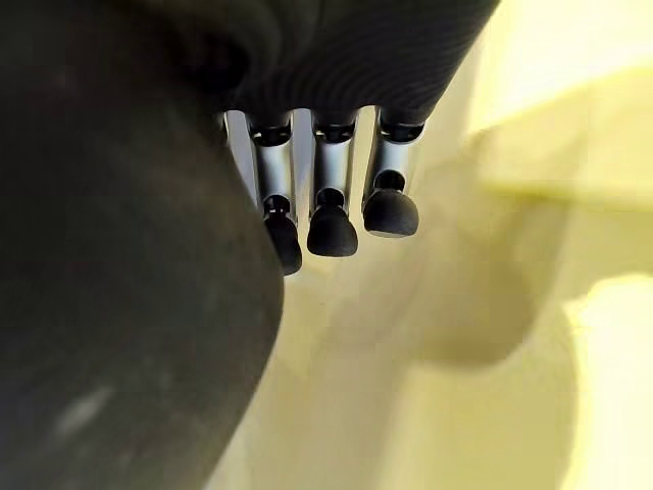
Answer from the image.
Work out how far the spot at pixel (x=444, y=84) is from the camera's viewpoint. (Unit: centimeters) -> 7.9 cm.
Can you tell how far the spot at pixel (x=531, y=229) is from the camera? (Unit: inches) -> 5.5 in.
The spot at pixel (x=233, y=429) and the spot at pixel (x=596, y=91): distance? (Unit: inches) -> 7.1 in.
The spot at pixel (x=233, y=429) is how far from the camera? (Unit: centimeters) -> 7.5 cm.
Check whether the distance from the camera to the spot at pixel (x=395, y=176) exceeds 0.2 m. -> No.
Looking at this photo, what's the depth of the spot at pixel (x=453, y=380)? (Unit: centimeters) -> 14.9 cm.
